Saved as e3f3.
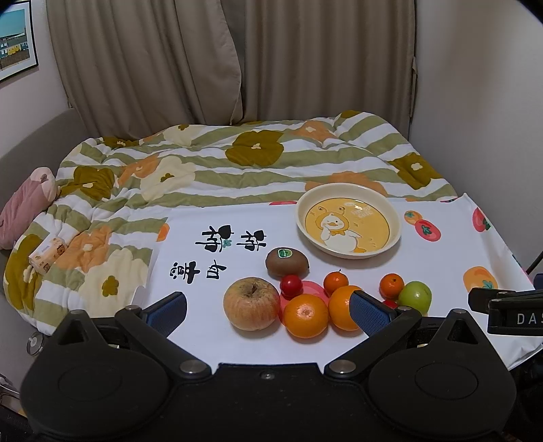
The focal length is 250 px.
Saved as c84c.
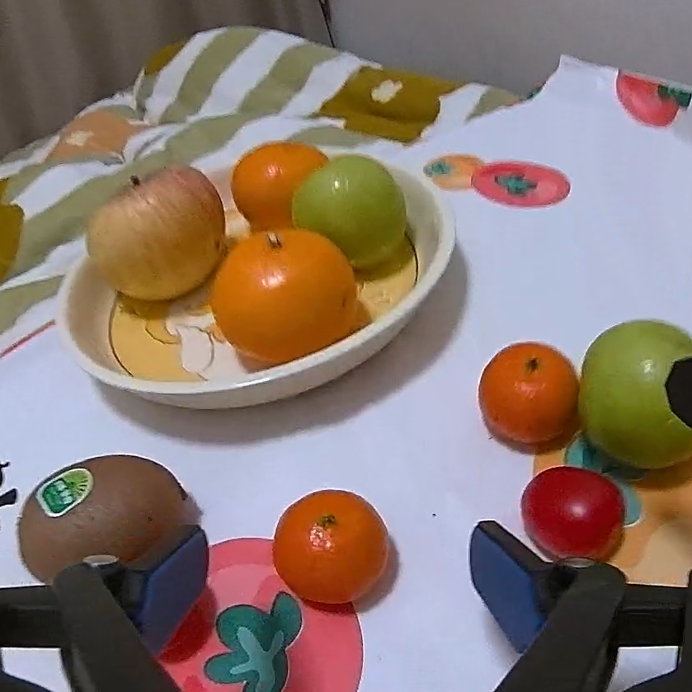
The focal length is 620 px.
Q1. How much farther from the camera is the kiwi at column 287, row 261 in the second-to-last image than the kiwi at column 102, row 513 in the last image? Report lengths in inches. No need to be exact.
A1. 7 inches.

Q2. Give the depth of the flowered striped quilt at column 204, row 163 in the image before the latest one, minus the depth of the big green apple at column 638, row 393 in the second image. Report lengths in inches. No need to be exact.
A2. 33 inches.

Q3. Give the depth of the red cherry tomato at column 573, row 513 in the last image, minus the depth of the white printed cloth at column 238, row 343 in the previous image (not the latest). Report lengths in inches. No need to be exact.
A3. -5 inches.

